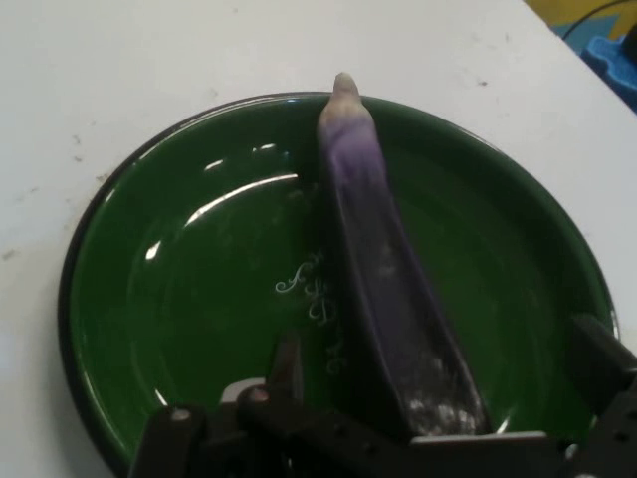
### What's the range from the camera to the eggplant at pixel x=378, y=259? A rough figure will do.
About 25 cm

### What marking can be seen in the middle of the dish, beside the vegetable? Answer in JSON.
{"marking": "pale, curly script-like lettering or decoration, partly hidden"}

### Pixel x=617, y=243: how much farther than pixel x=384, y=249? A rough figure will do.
About 7 cm

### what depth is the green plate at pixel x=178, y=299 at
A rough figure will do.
About 26 cm

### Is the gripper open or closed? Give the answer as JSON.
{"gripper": "open"}

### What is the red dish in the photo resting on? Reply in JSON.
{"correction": "The dish is green, not red", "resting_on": "a white surface"}

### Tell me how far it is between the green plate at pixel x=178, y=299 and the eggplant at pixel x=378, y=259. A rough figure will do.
About 9 cm

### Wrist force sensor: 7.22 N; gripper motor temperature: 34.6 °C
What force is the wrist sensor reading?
The wrist force sensor reads 7.22 N.

